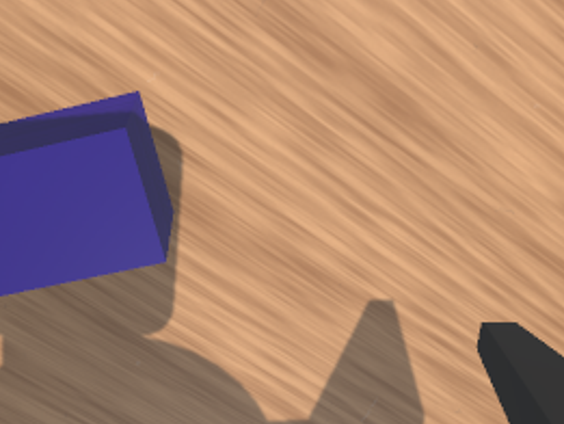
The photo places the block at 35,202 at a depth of 0.137m.
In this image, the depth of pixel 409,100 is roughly 0.159m.
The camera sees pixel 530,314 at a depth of 0.181m.
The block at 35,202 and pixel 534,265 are 0.108m apart.
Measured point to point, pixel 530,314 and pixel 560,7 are 0.067m apart.
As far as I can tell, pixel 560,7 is 0.153m from the camera.
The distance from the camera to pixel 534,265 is 0.176m.
